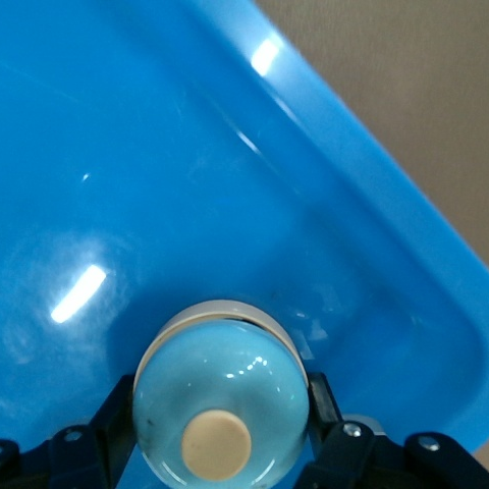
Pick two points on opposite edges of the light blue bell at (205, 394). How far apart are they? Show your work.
True size ≈ 5.7 cm
Opposite edges: (132, 394), (308, 394)
Size in the image = 308 - 132 = 176 px
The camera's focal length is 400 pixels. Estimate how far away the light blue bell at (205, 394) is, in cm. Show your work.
Depth = focal length × true size / size in the image = 400 × 5.7 / 176 = 13.0 cm
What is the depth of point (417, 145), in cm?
14.7
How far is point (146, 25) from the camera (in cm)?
13.0
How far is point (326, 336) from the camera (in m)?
0.155
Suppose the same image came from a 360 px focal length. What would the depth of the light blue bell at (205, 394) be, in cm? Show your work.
Depth = focal length × true size / size in the image = 360 × 5.7 / 176 = 11.7 cm
